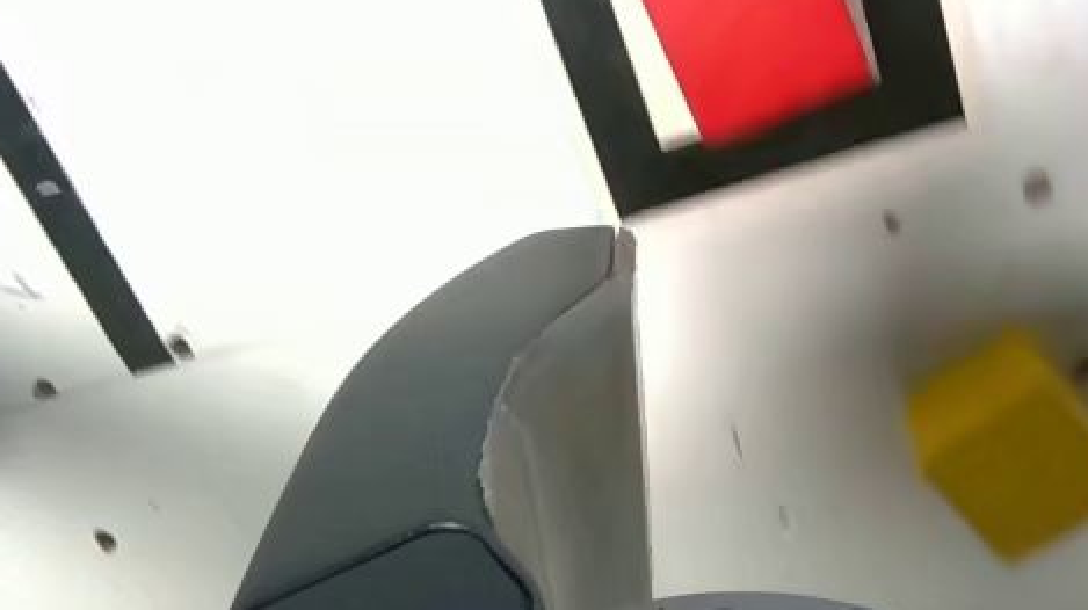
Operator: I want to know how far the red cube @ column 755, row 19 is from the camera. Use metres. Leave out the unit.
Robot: 0.199
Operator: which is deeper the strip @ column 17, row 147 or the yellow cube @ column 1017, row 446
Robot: strip
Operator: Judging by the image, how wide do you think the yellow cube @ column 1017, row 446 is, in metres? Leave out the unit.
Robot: 0.043
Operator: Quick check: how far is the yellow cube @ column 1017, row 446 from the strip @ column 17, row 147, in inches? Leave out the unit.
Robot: 12.4
